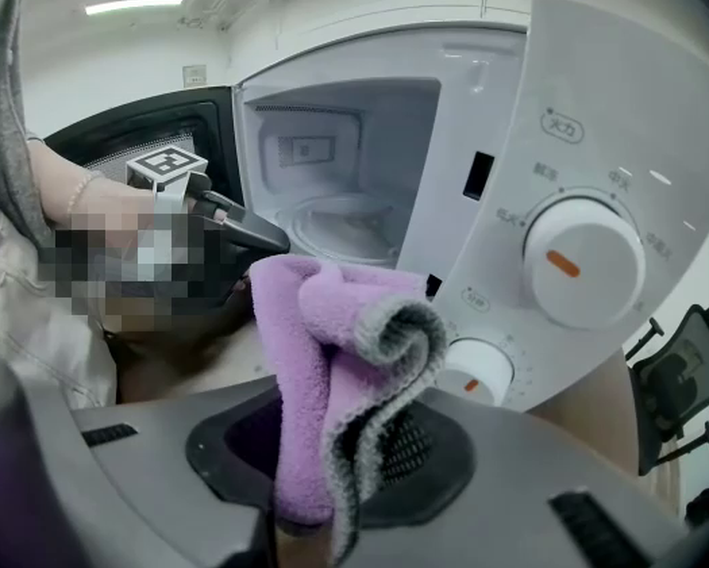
<question>In this image, which is closer: point (x=224, y=134) or point (x=466, y=199)?</question>
<answer>Point (x=466, y=199).</answer>
<question>How far does the camera sit from the cloth seen at (x=311, y=336)?</question>
<answer>8.4 cm.</answer>
<question>Checking: how far is point (x=292, y=148) from my camera right now?</question>
<answer>32.6 cm.</answer>
<question>Is point (x=173, y=299) set back farther from the camera than point (x=313, y=340)?</question>
<answer>Yes.</answer>
